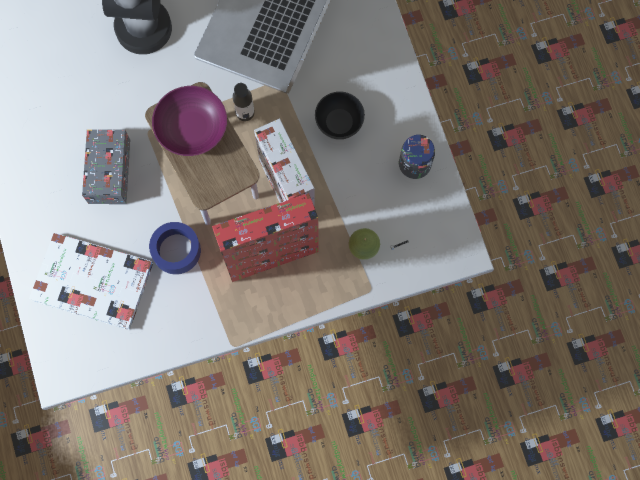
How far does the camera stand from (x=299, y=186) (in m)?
2.183

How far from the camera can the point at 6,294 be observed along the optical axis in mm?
3258

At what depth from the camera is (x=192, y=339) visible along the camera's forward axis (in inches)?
90.92

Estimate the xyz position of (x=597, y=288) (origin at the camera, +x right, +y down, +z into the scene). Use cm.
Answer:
(85.8, 15.0, 326.3)

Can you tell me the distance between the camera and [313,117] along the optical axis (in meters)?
2.442

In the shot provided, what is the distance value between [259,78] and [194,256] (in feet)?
1.501

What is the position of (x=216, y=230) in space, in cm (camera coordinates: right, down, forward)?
(-20.4, -1.9, 208.0)

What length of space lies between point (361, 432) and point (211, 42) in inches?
50.96

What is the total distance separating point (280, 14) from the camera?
2.495 metres

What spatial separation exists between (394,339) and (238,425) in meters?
0.538

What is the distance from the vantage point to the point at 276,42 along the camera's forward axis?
8.124ft

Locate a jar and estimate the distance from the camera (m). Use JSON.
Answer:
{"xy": [416, 156], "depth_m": 2.310}

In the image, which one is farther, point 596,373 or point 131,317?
point 596,373

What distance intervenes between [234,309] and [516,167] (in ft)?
4.512

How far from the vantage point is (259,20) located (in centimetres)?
249.1

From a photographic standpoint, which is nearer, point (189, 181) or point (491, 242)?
point (189, 181)

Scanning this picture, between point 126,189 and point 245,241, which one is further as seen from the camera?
point 126,189

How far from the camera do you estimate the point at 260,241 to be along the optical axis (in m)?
2.104
